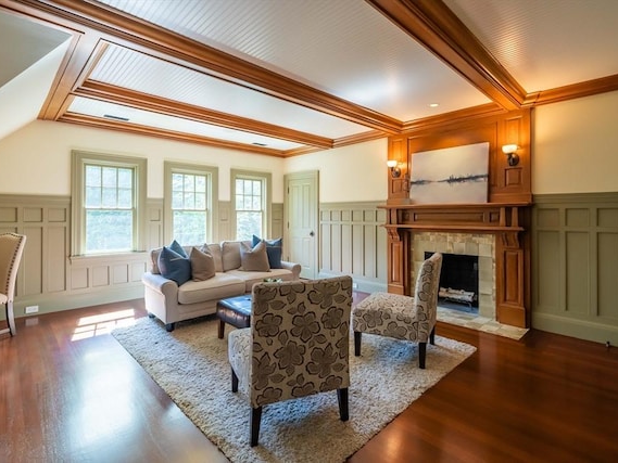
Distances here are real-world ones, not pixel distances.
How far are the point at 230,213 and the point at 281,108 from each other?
2.64m

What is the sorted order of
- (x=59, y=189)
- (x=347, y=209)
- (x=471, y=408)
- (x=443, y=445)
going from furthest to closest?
(x=347, y=209) > (x=59, y=189) > (x=471, y=408) > (x=443, y=445)

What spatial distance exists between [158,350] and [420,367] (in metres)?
2.48

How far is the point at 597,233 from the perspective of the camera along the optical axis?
3551 mm

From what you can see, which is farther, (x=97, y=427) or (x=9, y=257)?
(x=9, y=257)

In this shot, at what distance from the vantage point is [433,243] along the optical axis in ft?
15.7

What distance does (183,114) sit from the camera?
4035 mm

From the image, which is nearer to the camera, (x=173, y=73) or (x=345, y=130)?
(x=173, y=73)

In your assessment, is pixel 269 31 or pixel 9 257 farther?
pixel 9 257

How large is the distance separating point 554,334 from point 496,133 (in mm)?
2462

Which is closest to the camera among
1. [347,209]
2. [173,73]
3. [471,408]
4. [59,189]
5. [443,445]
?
[443,445]

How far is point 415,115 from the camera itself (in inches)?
181

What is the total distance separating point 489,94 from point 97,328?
508 cm

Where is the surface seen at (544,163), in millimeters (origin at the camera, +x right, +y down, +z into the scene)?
(2711, -789, 3853)

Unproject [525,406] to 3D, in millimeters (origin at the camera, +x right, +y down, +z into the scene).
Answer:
(1534, 1244, 2375)

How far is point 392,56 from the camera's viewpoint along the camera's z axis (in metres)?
2.88

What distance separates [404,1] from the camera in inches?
78.6

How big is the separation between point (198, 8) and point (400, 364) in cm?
319

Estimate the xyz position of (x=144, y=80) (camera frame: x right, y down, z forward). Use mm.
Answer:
(-1662, -1527, 3276)

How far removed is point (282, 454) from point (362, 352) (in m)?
1.51

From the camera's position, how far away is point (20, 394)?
2388 millimetres

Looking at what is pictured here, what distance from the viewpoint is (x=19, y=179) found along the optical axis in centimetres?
413

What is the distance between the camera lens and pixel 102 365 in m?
2.87
